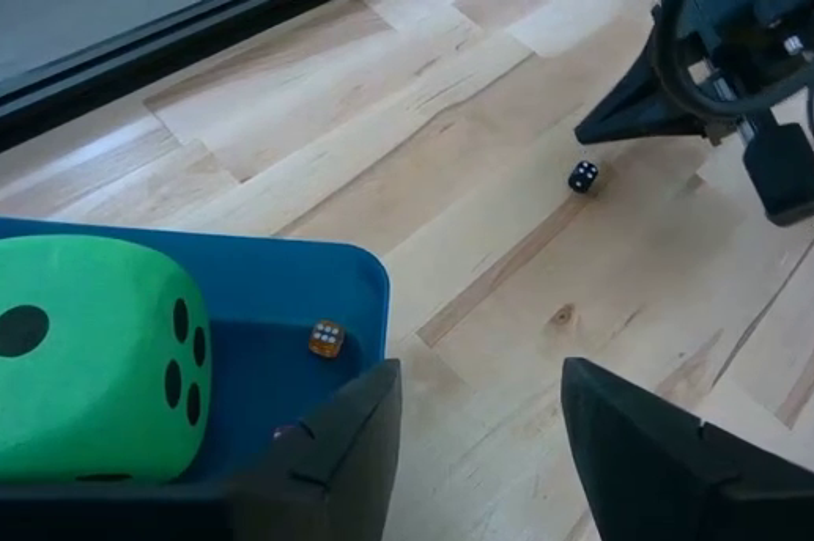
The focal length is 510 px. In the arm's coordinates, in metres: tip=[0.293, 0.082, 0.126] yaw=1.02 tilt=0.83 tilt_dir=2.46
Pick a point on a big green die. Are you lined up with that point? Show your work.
Big green die: pixel (73, 331)
Spot straight below the gripper: (417, 467)
Gap right in the picture ≈ -0.119 m
Gap up in the picture ≈ 0.028 m
Picture right, in the arm's axes = (cos(yaw), sin(yaw)) = (cos(1.02), sin(1.02)) = (0.523, 0.852)
Picture up, in the arm's axes = (-sin(yaw), cos(yaw)) = (-0.852, 0.523)
Move = gap right × picture right + gap up × picture up = -0.119 × (0.523, 0.852) + 0.028 × (-0.852, 0.523) = (-0.086, -0.087) m
Target = tip + move = (0.293, 0.082) + (-0.086, -0.087) = (0.207, -0.005) m
Distance to move = √((-0.086)² + (-0.087)²) = 0.122 m
Lined up (within 0.02 m)? 0.122 ≥ 0.02, so no
